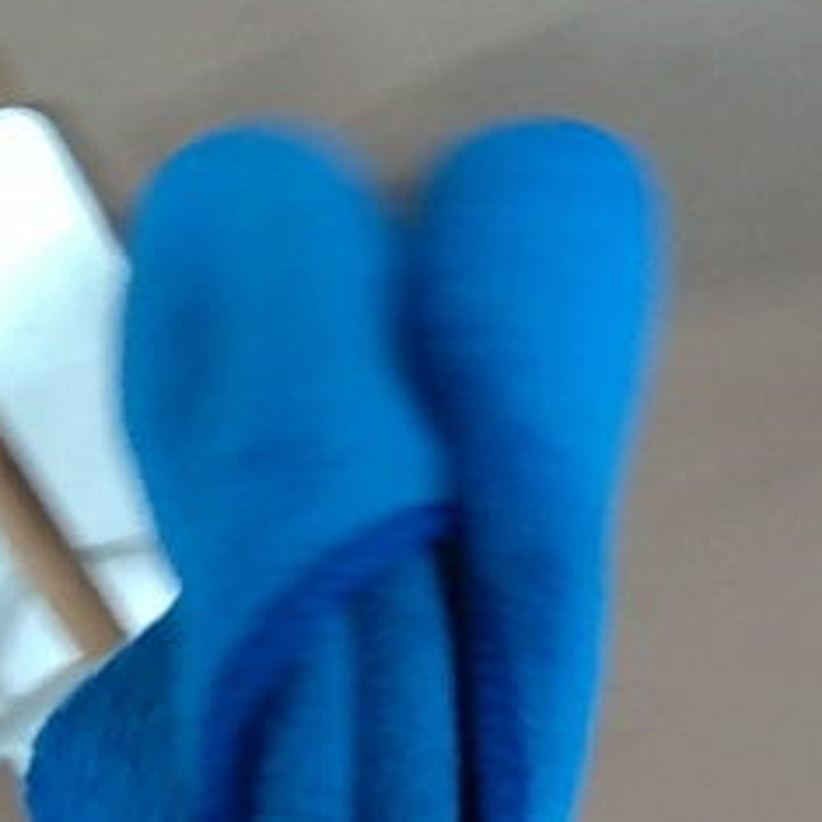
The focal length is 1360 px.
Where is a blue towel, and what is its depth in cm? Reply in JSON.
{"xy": [306, 792], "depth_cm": 13.6}
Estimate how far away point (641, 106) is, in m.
0.395
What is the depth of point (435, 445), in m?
0.172
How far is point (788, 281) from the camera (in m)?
0.418
